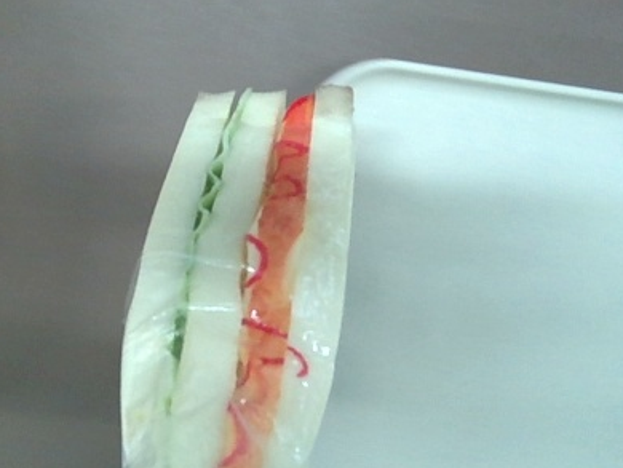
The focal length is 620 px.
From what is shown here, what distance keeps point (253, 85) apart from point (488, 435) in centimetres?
20.0

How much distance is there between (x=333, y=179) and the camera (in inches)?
6.44

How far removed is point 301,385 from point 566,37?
202mm

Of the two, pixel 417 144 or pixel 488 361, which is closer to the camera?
pixel 417 144

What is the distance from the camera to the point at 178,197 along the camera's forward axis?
16.1 centimetres

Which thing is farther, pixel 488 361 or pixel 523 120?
pixel 488 361

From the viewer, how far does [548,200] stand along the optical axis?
27.8cm

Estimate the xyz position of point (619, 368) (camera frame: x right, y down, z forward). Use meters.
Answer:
(0.144, 0.063, 0.296)

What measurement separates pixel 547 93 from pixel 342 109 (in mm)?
125

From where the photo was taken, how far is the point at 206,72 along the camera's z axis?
0.261 meters

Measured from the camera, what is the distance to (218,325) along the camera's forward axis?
0.443 ft

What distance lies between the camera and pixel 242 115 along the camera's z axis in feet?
0.596

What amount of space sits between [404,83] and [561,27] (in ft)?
0.214

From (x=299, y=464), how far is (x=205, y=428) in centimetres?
2.0

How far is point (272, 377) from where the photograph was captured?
0.130 metres

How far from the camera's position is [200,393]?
0.126 meters

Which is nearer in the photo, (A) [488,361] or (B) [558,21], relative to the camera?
(B) [558,21]

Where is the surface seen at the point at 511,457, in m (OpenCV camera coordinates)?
(0.100, 0.112, 0.308)

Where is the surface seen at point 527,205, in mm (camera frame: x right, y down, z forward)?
(94, -12, 278)

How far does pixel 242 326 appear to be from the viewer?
13.5 centimetres

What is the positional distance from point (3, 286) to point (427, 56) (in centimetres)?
21.5
